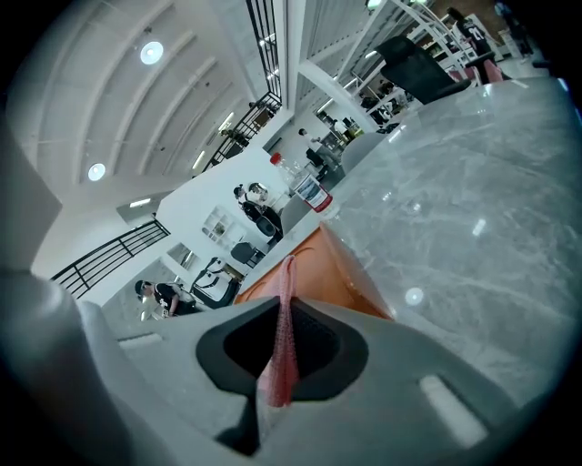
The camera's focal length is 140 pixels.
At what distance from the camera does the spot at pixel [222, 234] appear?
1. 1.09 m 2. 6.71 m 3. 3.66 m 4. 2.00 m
3
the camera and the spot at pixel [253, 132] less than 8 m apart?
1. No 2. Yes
2
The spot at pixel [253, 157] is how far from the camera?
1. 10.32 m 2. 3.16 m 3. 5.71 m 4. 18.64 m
2
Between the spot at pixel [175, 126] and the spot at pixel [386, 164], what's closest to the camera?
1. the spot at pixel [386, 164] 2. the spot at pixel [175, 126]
1
